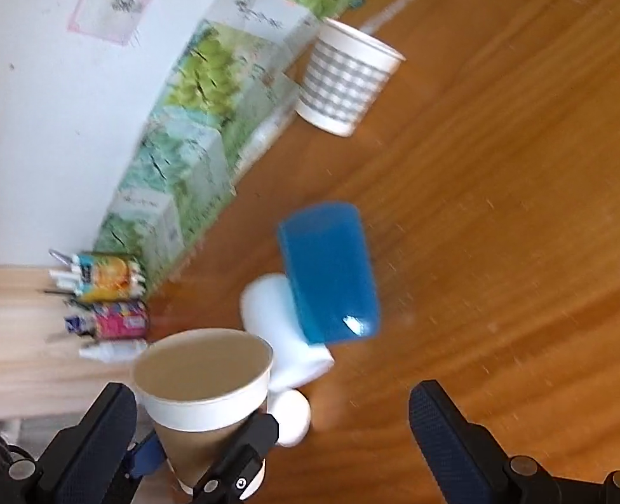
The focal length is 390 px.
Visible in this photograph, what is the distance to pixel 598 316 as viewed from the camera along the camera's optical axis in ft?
0.608

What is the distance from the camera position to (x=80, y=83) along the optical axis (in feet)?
1.169

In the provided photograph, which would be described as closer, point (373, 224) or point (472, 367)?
point (472, 367)

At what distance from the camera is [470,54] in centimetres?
25.2

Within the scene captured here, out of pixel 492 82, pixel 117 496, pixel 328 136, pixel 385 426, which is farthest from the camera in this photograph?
pixel 328 136

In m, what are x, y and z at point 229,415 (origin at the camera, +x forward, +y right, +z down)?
(0.159, -0.035, 0.072)

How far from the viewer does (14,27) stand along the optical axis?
0.833ft

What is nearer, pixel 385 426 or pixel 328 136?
pixel 385 426

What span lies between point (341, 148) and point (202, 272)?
27.9cm

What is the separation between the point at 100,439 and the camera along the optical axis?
7.9cm

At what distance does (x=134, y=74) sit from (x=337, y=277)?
12.73 inches

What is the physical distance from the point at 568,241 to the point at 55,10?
18.24 inches

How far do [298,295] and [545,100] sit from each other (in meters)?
0.233

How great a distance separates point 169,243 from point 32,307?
308mm

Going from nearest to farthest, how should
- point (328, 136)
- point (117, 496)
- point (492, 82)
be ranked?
point (117, 496)
point (492, 82)
point (328, 136)

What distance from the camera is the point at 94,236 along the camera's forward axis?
627 millimetres

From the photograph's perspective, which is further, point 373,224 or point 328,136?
point 328,136

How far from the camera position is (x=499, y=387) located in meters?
0.228

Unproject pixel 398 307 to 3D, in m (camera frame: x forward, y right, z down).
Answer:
(0.295, 0.069, 0.042)

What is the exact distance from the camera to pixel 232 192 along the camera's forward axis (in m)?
0.475

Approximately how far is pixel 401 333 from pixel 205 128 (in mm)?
374

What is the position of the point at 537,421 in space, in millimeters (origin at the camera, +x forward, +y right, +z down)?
(205, 150, 105)

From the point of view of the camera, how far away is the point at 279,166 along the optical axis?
0.411 meters
